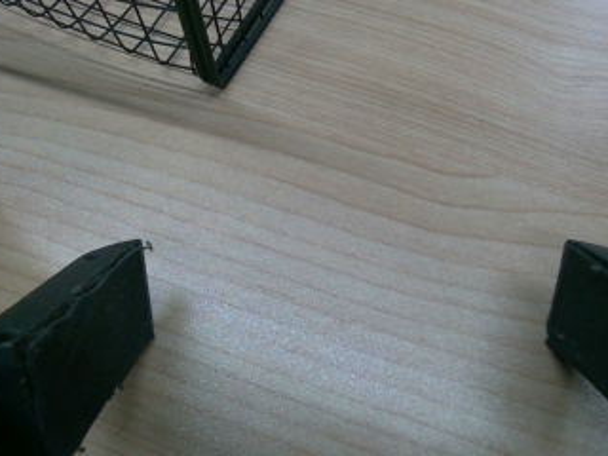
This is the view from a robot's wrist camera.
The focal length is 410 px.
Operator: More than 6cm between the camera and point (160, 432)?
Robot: yes
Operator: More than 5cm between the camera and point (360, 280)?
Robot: yes
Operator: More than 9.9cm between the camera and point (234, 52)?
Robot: yes
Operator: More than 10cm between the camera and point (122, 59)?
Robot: yes
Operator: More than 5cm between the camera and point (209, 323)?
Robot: yes
